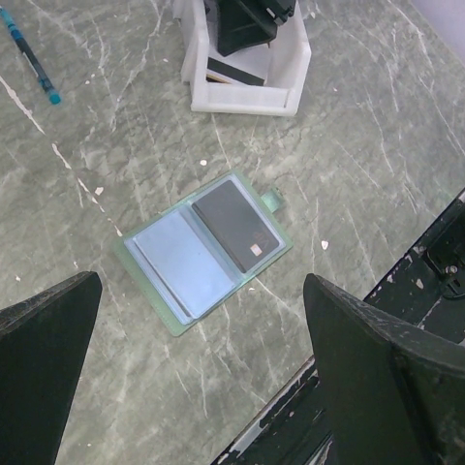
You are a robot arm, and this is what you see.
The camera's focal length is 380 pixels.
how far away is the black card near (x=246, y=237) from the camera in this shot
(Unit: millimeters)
381 millimeters
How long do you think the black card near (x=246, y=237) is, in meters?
0.085 meters
